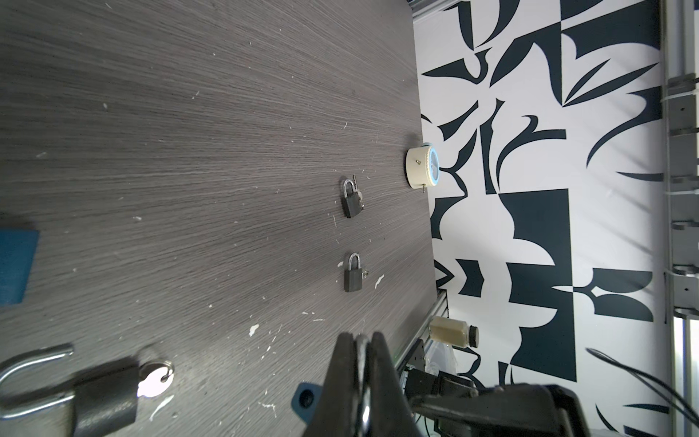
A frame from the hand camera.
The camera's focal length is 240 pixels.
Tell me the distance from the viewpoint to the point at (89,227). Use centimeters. 15.1 centimeters
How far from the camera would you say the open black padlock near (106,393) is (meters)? 0.147 meters
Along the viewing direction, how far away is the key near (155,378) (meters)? 0.170 meters
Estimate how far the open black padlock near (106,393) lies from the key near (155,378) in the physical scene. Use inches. 1.0 inches
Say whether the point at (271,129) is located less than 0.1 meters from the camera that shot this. no
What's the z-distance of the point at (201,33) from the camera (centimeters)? 20.9 centimeters
